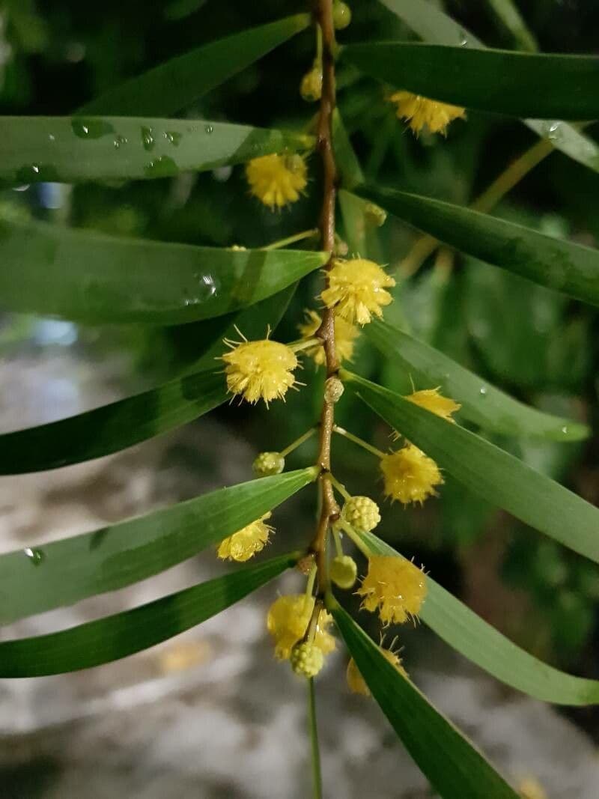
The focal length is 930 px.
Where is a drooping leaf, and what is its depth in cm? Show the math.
Position in the image: (193, 73)
Opposite edges: (81, 114), (308, 20)
Span in pixels = √((308 − 81)² + (114 − 20)²) = 246 px
Actual span ≈ 2.9 cm
Distance from the camera = focal length × actual span ÷ span in pixels = 930 × 2.9 ÷ 246 = 11.0 cm
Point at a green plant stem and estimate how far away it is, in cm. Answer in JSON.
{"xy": [293, 239], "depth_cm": 10.7}
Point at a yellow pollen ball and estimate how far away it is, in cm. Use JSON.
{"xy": [425, 111], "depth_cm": 11.2}
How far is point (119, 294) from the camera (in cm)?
9.1
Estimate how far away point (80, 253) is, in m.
0.09
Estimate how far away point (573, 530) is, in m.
0.10
